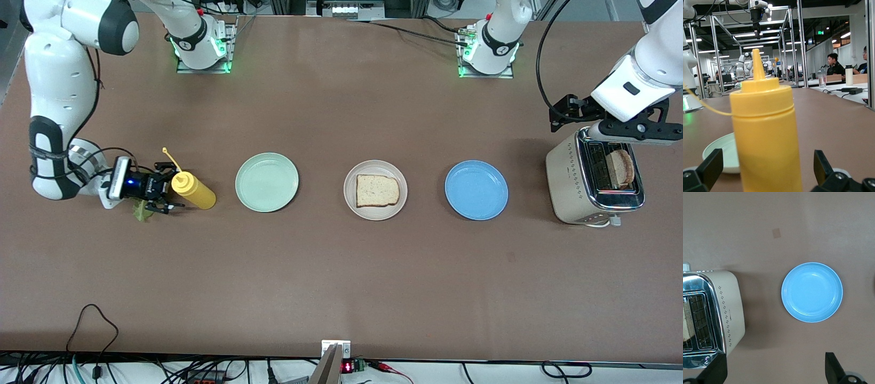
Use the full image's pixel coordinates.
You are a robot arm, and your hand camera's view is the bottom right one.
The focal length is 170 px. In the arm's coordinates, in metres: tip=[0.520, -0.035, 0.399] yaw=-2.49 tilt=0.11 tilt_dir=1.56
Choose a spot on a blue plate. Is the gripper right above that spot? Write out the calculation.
Blue plate: pixel (811, 292)
Spot straight below the gripper: (792, 290)
Error right in the picture ≈ 0.063 m
Error up in the picture ≈ -0.007 m
Picture right, in the arm's axes = (cos(yaw), sin(yaw)) = (cos(-2.49), sin(-2.49)) = (-0.795, -0.606)
Picture up, in the arm's axes = (-sin(yaw), cos(yaw)) = (0.606, -0.795)
Move = error right × picture right + error up × picture up = 0.063 × (-0.795, -0.606) + (-0.007) × (0.606, -0.795) = (-0.054, -0.033) m
New position = tip + move = (0.520, -0.035) + (-0.054, -0.033) = (0.466, -0.068) m
Length of the move = √((-0.054)² + (-0.033)²) = 0.063 m
Lined up (within 0.02 m)? 0.063 ≥ 0.02, so no
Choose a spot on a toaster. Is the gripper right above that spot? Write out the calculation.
Toaster: pixel (731, 313)
Spot straight below the gripper: (792, 290)
Error right in the picture ≈ -0.171 m
Error up in the picture ≈ -0.044 m
Picture right, in the arm's axes = (cos(yaw), sin(yaw)) = (cos(-2.49), sin(-2.49)) = (-0.795, -0.606)
Picture up, in the arm's axes = (-sin(yaw), cos(yaw)) = (0.606, -0.795)
Move = error right × picture right + error up × picture up = -0.171 × (-0.795, -0.606) + (-0.044) × (0.606, -0.795) = (0.109, 0.139) m
New position = tip + move = (0.520, -0.035) + (0.109, 0.139) = (0.629, 0.104) m
Length of the move = √(0.109² + 0.139²) = 0.177 m
Lined up (within 0.02 m)? 0.177 ≥ 0.02, so no
